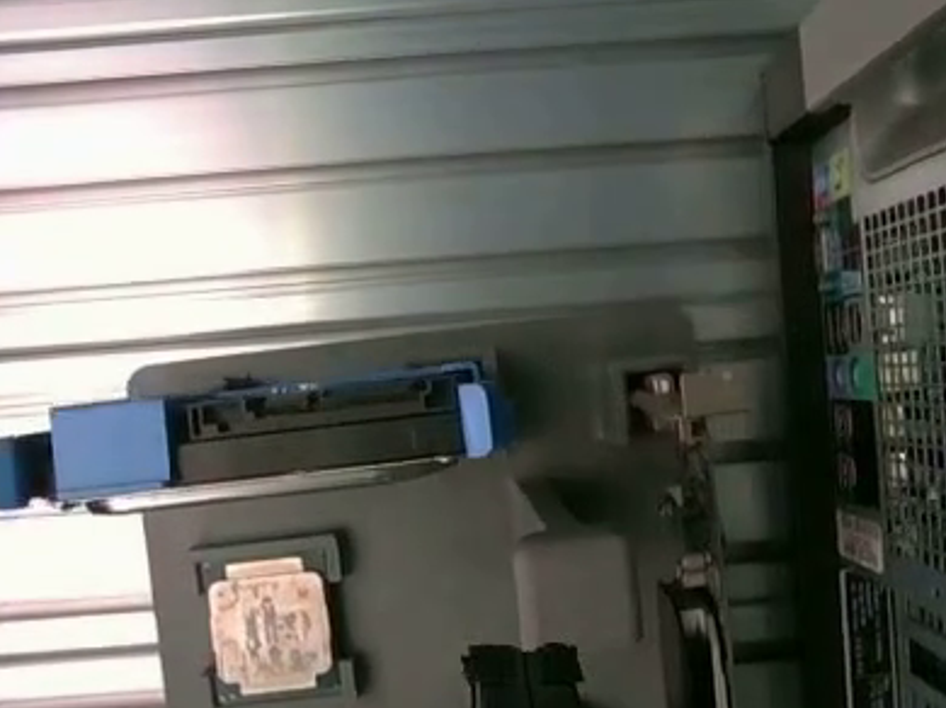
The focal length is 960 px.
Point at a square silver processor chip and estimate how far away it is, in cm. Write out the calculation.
Position in the image: (272, 646)
Edge pixels: (262, 560), (277, 693)
Span in the image = sqrt((277 - 262)^2 + (693 - 560)^2) = 134 px
Actual span: about 4.9 cm
Distance from the camera = focal length * actual span / span in the image = 960 * 4.9 / 134 = 35.1 cm
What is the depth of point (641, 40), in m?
0.368
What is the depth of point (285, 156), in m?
0.368
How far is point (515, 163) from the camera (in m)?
0.369
